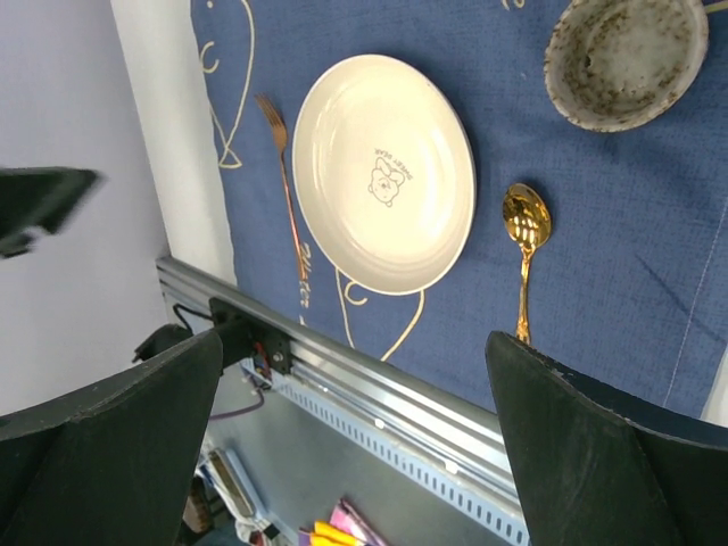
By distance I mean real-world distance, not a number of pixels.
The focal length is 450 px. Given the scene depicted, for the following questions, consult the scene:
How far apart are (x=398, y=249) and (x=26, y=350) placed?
2.306ft

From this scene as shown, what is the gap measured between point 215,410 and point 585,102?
86.5cm

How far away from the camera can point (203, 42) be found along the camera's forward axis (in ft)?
1.67

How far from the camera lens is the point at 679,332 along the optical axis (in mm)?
270

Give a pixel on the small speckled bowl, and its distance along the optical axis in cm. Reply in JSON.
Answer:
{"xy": [626, 58], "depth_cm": 24.2}

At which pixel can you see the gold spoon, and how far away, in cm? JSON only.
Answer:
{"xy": [526, 245], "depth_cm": 32.0}

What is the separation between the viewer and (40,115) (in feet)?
2.19

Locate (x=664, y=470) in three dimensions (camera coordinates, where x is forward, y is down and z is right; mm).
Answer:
(63, 28, 43)

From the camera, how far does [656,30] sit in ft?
0.75

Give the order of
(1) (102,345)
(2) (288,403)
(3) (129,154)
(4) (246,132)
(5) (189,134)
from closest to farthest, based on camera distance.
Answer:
(4) (246,132) → (5) (189,134) → (2) (288,403) → (3) (129,154) → (1) (102,345)

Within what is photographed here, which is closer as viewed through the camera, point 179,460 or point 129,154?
point 179,460

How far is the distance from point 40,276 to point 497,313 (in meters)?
0.74

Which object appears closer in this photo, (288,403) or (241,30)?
(241,30)

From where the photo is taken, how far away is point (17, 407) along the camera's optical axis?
0.75 m

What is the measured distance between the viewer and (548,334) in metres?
0.34

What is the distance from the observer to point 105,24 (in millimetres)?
696

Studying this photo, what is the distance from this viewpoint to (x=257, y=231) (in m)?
0.57

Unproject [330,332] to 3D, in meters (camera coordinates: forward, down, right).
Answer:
(0.529, 0.066, -0.040)

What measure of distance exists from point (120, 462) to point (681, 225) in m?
0.29
